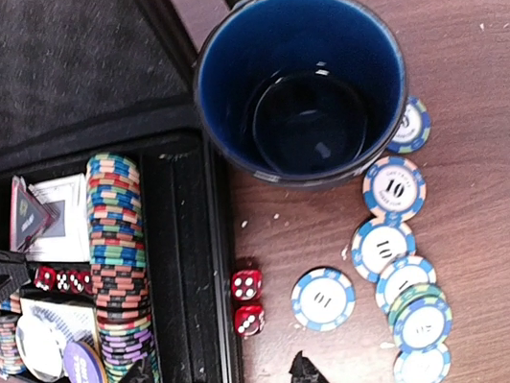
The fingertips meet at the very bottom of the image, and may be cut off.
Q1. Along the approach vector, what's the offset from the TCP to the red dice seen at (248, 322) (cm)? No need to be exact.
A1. 8 centimetres

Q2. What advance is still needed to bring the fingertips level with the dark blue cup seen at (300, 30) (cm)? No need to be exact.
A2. 11 centimetres

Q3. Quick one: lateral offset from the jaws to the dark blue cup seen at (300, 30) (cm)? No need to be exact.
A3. right by 4 centimetres

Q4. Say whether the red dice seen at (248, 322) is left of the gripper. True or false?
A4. false

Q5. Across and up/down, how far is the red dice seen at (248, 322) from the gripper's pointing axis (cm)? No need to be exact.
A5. right by 2 centimetres, down by 6 centimetres

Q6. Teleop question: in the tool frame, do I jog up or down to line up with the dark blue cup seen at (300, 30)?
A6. up

